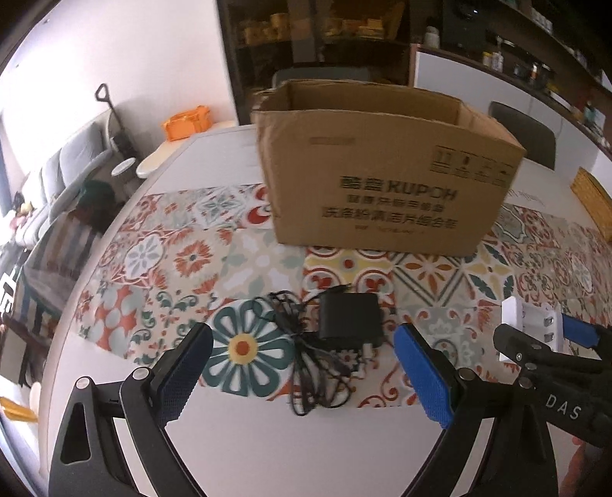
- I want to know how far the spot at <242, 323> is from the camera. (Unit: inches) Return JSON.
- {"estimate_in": 8.2}
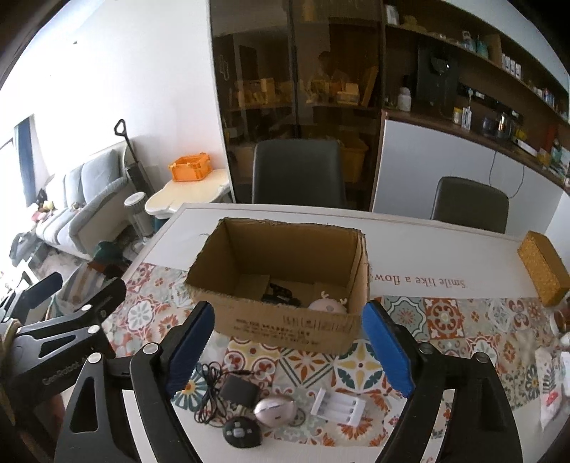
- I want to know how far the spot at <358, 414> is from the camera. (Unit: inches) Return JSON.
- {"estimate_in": 9.2}
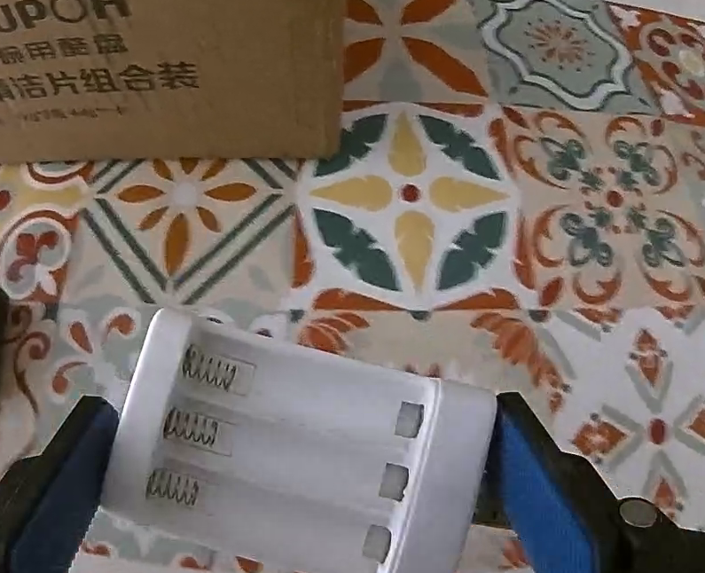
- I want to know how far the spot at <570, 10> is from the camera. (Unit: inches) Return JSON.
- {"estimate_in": 10.7}
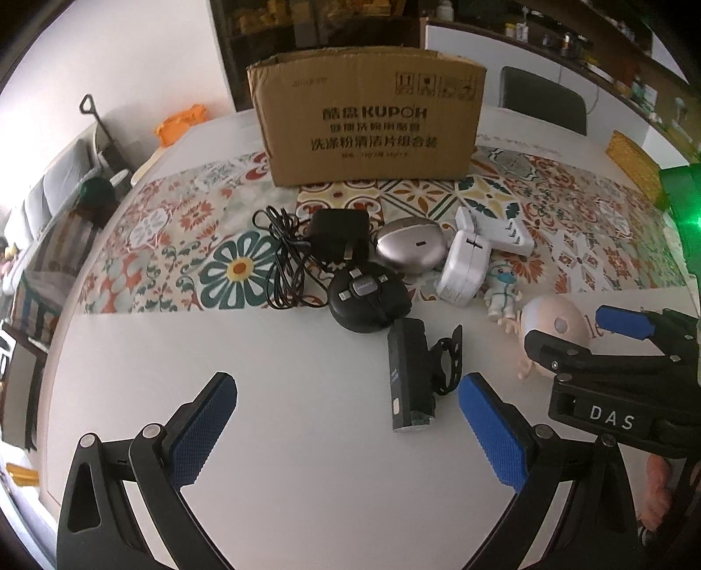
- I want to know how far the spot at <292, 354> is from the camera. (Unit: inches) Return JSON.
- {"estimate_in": 7.5}
